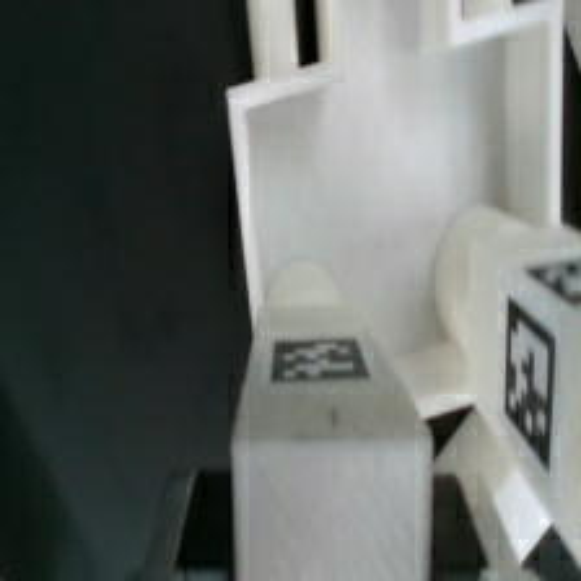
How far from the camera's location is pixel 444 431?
0.564 feet

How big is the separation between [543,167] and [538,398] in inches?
2.14

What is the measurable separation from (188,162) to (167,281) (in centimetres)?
2.7

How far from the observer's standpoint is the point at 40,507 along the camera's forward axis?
0.550ft

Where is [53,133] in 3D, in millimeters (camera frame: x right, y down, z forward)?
(-87, -31, 148)

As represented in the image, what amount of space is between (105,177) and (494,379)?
0.137m

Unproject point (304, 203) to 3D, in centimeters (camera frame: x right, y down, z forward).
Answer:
(0.4, -1.7, 15.5)

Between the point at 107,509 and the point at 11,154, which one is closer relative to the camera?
the point at 11,154

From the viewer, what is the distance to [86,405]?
16.3 centimetres

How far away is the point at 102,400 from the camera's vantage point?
0.163m

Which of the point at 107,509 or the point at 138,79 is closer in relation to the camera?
the point at 138,79

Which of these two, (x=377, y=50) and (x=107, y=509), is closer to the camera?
(x=377, y=50)

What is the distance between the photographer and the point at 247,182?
0.414ft

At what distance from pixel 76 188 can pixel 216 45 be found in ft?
0.195

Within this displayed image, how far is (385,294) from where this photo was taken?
161mm

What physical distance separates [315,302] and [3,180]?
11.6 centimetres

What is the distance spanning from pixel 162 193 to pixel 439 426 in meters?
0.123

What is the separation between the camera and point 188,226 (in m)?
0.155

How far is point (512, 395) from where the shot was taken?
0.113 m

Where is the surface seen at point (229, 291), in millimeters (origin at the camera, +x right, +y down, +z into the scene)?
(-25, 1, 159)

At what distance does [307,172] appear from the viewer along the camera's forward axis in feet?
0.503
